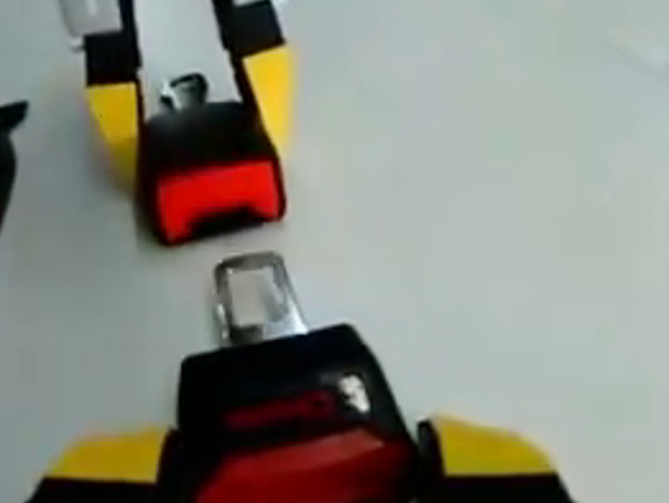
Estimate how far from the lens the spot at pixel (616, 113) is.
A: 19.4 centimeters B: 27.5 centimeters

B: 27.5 centimeters

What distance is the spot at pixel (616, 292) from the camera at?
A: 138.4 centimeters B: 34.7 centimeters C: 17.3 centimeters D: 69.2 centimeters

C: 17.3 centimeters

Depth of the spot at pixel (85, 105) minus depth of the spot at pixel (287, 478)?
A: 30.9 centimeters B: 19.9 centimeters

B: 19.9 centimeters

